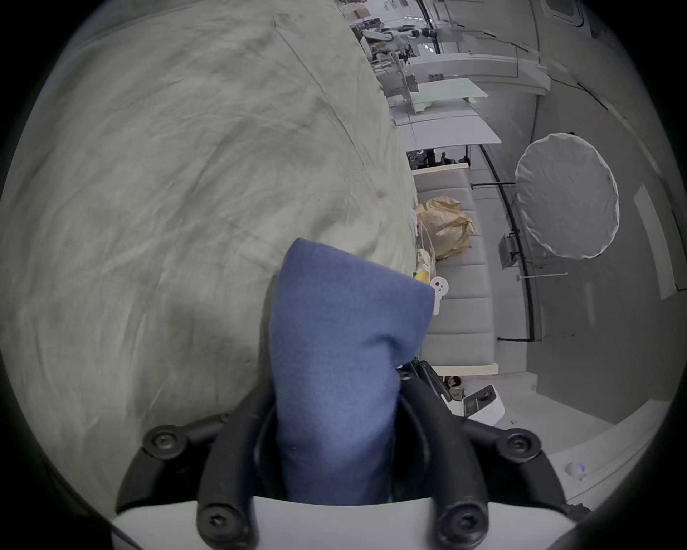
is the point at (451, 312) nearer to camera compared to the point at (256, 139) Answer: no
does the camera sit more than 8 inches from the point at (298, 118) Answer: no
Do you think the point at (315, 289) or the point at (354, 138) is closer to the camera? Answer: the point at (315, 289)
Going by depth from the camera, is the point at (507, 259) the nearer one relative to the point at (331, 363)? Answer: no
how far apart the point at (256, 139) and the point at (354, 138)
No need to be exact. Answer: roughly 7 inches
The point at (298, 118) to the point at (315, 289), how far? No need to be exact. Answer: roughly 5 inches
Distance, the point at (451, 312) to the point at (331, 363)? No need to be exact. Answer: roughly 37 inches
